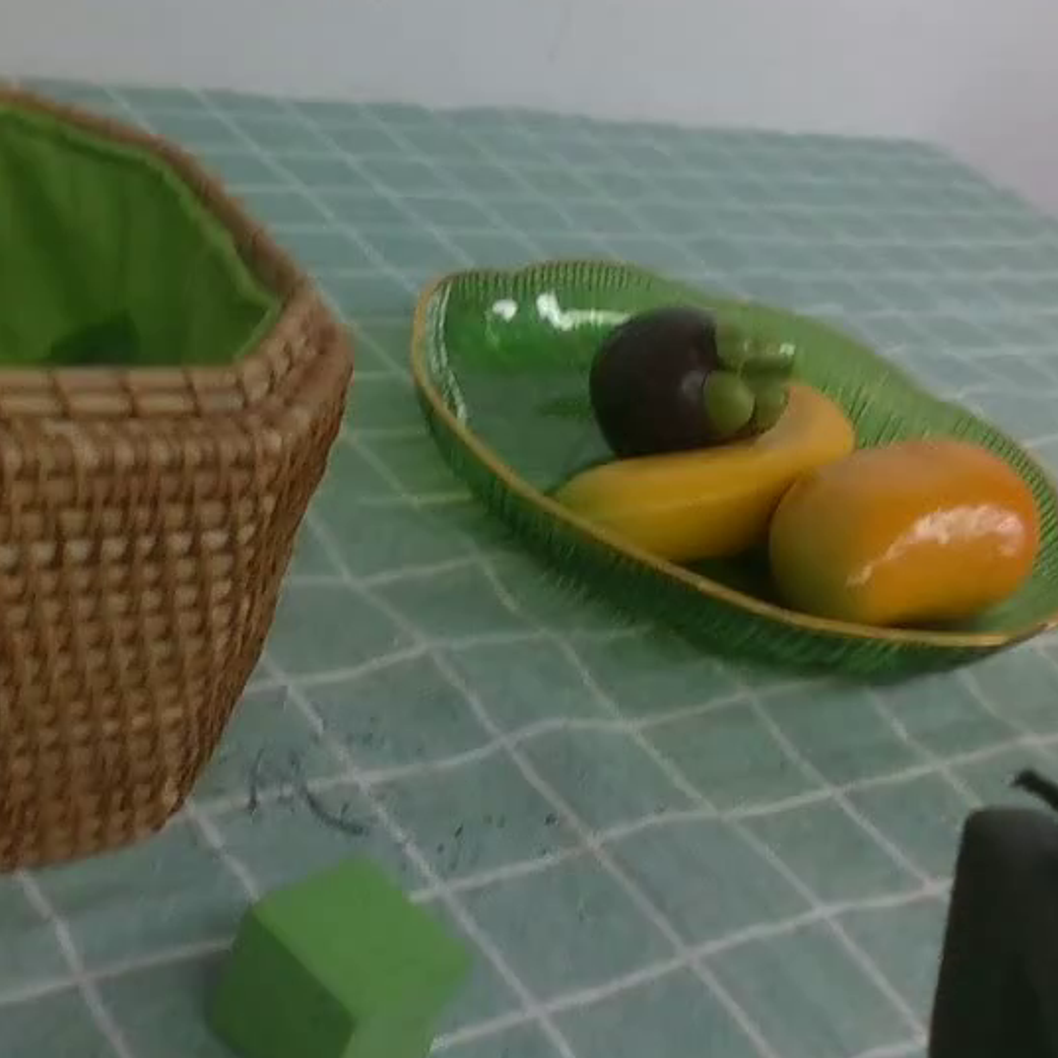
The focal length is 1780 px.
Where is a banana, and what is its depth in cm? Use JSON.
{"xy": [680, 501], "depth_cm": 57.7}
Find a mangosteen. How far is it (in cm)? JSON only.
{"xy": [690, 373], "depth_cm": 61.8}
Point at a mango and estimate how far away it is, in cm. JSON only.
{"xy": [899, 550], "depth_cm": 56.2}
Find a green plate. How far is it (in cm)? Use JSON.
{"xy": [515, 324], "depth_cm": 68.8}
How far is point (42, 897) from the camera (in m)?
0.408
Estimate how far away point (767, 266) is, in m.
0.918
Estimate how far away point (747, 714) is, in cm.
56.5
